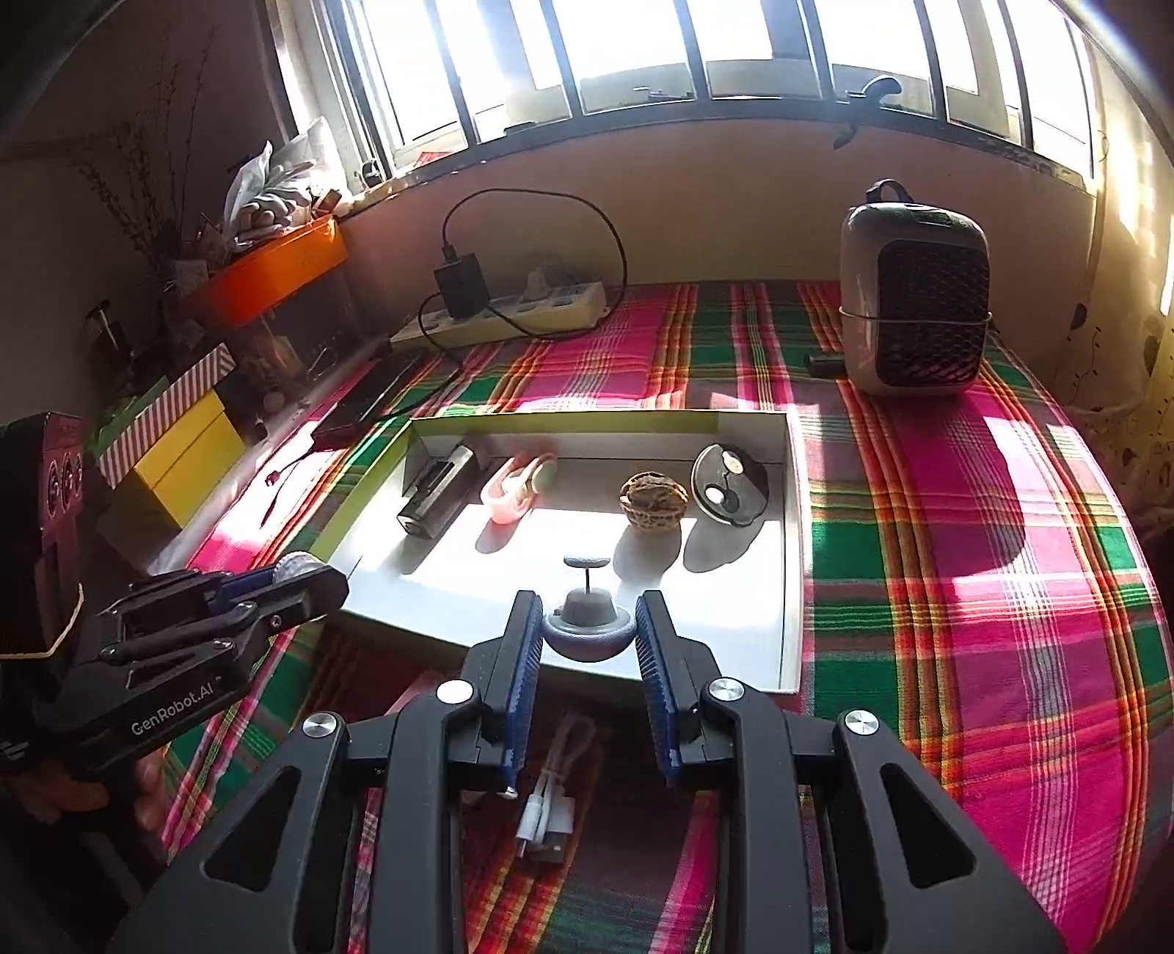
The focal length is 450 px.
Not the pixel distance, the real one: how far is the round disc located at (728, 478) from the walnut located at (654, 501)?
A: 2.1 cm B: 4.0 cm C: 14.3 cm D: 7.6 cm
B
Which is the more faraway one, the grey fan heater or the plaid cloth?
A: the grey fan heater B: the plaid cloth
A
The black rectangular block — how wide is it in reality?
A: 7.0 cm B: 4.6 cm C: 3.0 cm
C
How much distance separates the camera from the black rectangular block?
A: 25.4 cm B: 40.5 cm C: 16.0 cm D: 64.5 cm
A
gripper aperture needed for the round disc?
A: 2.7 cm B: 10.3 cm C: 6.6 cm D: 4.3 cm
D
